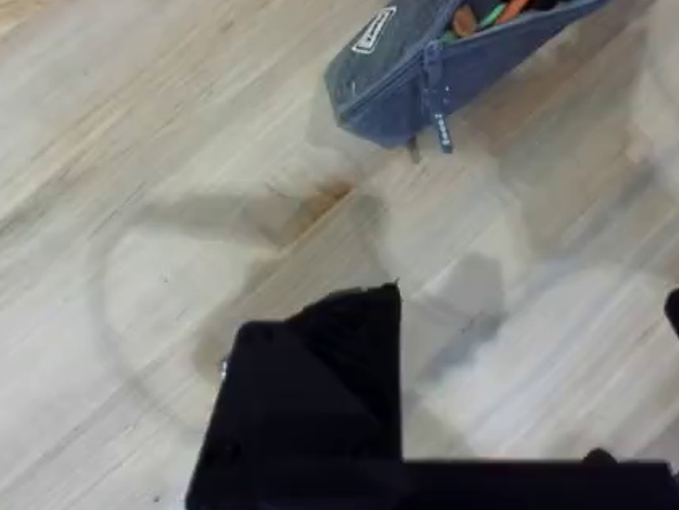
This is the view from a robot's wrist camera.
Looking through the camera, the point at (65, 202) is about 0.42 metres away.
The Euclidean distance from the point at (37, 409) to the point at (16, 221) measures 0.13 metres.
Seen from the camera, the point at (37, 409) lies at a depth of 0.42 metres.
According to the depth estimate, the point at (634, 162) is 0.47 metres from the camera.
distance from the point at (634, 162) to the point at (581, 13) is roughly 0.15 metres
